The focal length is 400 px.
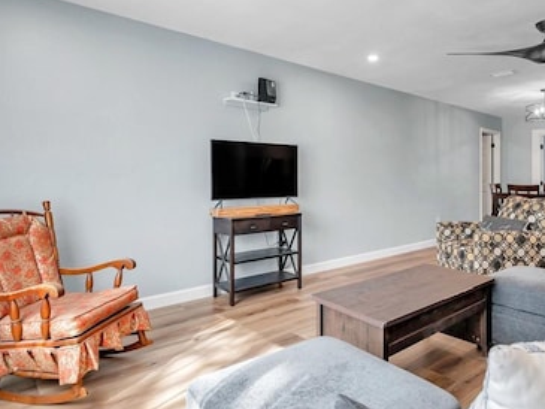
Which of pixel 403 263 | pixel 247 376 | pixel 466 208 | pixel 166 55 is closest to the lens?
pixel 247 376

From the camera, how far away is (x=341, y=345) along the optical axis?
5.36ft

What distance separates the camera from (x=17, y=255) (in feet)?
8.74

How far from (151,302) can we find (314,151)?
235cm

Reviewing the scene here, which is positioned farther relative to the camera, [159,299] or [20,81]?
[159,299]

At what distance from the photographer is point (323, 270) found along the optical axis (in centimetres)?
481

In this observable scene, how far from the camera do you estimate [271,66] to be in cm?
425

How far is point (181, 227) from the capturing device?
3.81 meters

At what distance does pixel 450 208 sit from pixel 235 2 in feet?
17.0

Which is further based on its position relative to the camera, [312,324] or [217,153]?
[217,153]

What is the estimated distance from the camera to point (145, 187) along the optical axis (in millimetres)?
3598

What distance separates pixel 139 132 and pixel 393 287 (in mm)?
2450

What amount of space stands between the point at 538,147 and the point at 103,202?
7498 mm

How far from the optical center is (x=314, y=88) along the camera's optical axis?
15.2 ft

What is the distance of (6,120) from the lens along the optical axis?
3.02 metres

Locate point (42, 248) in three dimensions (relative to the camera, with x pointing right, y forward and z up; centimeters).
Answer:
(-144, 278, -27)

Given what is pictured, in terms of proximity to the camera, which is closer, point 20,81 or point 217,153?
point 20,81

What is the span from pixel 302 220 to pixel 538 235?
2424 millimetres

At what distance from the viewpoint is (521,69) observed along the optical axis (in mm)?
4174

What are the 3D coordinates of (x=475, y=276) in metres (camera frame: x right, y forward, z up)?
(1.35, 2.52, -0.48)

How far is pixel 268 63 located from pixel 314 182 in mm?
1451

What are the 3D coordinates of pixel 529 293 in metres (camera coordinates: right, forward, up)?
(1.57, 2.29, -0.54)

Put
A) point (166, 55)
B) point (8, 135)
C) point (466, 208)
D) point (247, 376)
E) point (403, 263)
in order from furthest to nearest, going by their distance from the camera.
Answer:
point (466, 208)
point (403, 263)
point (166, 55)
point (8, 135)
point (247, 376)
